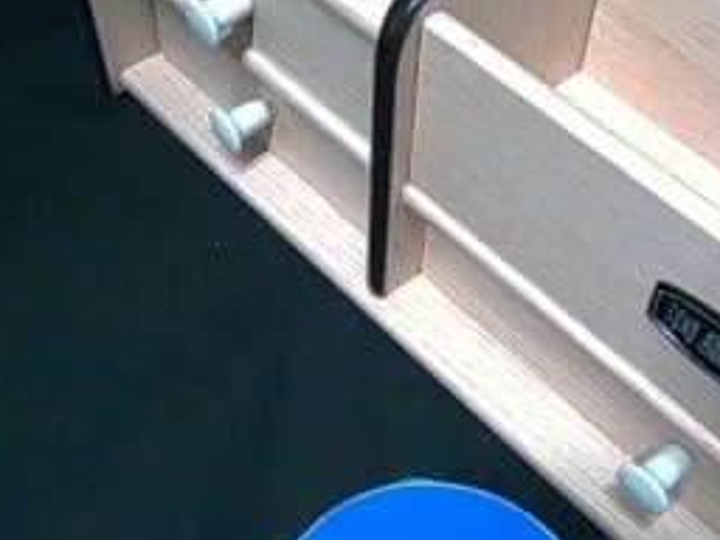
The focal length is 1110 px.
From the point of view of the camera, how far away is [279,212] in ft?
0.95

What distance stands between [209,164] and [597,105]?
0.349ft

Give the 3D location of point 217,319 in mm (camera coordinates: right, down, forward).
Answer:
(-35, 12, 273)

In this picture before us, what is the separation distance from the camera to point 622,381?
0.705 ft

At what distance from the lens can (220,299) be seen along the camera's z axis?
0.908 feet

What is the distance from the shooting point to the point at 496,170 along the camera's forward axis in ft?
0.70

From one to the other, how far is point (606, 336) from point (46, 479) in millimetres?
126

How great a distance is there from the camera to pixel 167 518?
0.24 m

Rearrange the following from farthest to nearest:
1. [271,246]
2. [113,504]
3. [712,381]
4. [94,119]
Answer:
[94,119] → [271,246] → [113,504] → [712,381]

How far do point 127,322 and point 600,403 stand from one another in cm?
11.5

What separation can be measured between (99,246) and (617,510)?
14.4cm

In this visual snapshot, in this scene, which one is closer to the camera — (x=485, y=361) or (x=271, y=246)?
(x=485, y=361)

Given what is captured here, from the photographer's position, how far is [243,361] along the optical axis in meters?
0.27

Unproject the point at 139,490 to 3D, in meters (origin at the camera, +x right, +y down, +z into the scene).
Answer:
(-0.049, 0.049, 0.245)

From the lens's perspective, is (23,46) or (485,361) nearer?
(485,361)

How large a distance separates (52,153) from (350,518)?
164mm

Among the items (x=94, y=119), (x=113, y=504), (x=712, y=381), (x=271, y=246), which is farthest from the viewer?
(x=94, y=119)

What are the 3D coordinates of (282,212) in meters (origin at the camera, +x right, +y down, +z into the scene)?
(-0.020, -0.015, 0.290)

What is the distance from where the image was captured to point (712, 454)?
206mm

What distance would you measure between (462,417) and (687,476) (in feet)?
0.18

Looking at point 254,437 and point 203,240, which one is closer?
point 254,437

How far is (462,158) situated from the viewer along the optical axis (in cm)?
22.1

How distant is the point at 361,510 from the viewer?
18.7cm
